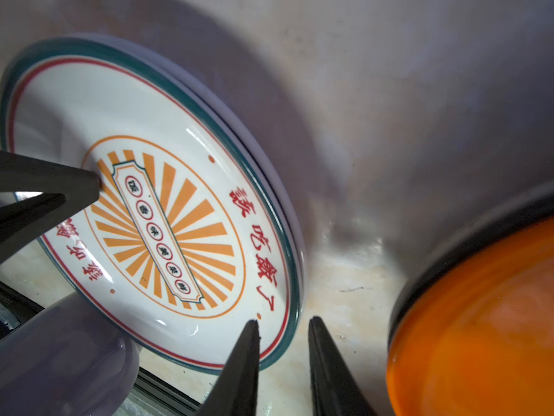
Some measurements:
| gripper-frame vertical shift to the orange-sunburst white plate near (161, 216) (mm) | up 23 |
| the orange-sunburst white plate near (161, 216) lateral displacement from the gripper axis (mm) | left 65 |
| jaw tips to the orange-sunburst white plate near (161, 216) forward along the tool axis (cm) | 4.8 |
